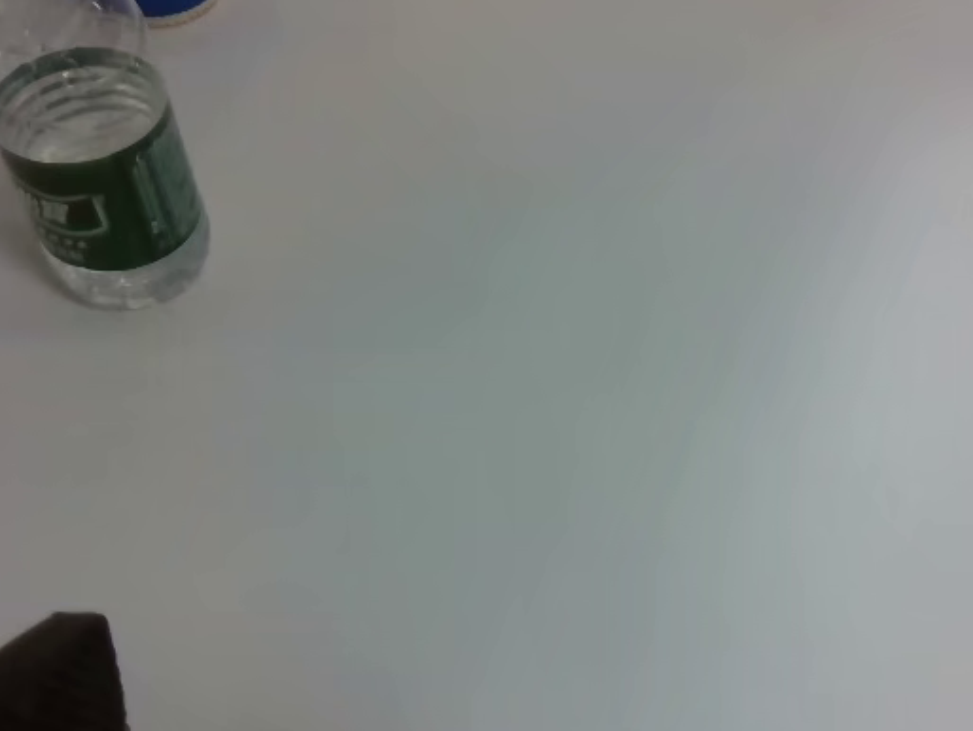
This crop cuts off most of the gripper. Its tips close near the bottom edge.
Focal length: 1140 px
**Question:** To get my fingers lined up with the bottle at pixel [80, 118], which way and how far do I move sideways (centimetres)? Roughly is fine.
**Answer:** 16 centimetres left

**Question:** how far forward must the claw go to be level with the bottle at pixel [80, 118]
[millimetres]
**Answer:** Roughly 279 millimetres

